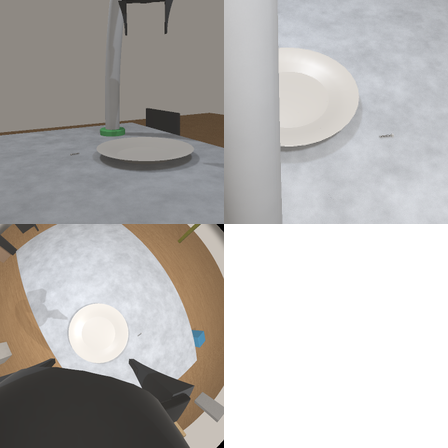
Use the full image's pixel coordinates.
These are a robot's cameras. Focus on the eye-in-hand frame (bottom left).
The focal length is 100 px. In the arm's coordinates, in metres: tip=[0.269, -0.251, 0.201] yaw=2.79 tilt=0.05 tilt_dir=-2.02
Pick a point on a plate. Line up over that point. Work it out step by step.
Plate: at (98, 333)
Where the gripper would land: (96, 336)
Offset right in the image ≈ 0.007 m
Offset up in the image ≈ 0.013 m
Image right, in the arm's axes = (cos(yaw), sin(yaw)) = (cos(2.79), sin(2.79)) = (-0.939, 0.344)
Image up, in the arm's axes = (-sin(yaw), cos(yaw)) = (-0.344, -0.939)
Move = offset right · image right + offset up · image up = 0.007 · (-0.939, 0.344) + 0.013 · (-0.344, -0.939) = (-0.011, -0.010) m
Target = tip + move = (0.269, -0.251) + (-0.011, -0.010) = (0.258, -0.261) m
Distance to move = √((-0.011)² + (-0.010)²) = 0.015 m
Lined up already (within 0.02 m)? 0.015 < 0.02, so yes
